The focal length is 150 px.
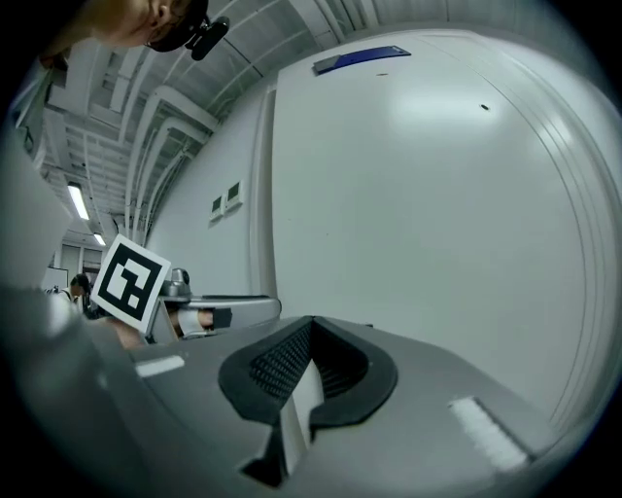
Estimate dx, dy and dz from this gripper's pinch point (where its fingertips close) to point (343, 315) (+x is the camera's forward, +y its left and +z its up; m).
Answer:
(0.058, -0.040, -0.032)

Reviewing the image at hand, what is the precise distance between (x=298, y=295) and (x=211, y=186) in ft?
2.060

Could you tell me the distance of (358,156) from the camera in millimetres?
187

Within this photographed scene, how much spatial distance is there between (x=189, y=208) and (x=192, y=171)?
13.15 inches

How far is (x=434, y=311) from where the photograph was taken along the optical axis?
0.412ft

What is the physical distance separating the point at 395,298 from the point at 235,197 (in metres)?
0.465

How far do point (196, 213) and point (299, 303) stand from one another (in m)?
0.686

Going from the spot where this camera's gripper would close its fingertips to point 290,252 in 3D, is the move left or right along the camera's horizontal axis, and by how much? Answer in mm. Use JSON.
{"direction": "left", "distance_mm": 30}

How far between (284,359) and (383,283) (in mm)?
129

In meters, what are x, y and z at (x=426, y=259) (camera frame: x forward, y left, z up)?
(0.139, -0.121, -0.015)

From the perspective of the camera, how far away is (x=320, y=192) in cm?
20.2

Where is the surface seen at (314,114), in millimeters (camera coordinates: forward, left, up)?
(234, 3, 261)

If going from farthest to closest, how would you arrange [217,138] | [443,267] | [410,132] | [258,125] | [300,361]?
1. [217,138]
2. [258,125]
3. [410,132]
4. [443,267]
5. [300,361]

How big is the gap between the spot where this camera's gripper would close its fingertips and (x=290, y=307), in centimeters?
9.8

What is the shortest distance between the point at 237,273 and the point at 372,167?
384 mm

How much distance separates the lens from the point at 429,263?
13.7 cm

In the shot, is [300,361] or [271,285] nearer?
[300,361]

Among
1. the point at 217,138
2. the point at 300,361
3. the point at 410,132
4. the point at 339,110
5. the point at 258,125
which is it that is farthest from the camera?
the point at 217,138

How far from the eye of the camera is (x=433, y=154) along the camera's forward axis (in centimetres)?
14.4

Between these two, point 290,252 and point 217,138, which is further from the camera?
point 217,138

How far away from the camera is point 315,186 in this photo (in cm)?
20.7

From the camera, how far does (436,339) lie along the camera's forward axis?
0.118 meters

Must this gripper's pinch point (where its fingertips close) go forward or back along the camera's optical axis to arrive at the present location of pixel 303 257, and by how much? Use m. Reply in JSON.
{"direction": "forward", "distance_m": 0.091}

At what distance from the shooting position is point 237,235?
37.8 cm

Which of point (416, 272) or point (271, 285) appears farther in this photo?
point (271, 285)

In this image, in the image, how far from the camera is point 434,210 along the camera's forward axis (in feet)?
0.460

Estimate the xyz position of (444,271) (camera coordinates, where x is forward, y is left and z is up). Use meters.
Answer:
(0.128, -0.140, -0.029)
